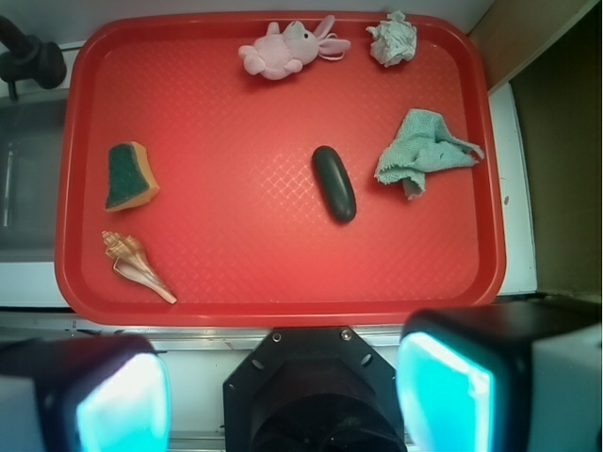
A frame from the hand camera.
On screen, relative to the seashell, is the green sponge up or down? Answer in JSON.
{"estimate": "up"}
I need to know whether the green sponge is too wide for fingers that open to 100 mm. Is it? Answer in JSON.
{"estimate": false}
